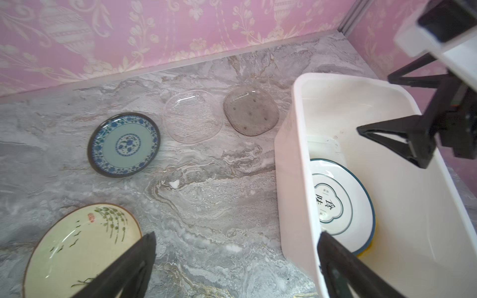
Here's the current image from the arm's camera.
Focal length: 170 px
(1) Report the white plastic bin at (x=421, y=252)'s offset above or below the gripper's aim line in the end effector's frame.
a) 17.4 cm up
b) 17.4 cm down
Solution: b)
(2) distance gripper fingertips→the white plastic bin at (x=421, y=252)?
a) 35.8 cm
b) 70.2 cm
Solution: a)
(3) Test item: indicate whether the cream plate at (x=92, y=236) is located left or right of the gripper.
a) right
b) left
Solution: b)
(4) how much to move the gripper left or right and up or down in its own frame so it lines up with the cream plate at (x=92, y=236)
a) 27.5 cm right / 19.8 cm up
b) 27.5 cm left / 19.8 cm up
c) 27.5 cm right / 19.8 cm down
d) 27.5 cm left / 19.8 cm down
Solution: d)
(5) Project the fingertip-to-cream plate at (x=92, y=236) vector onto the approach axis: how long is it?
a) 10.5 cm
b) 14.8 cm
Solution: b)
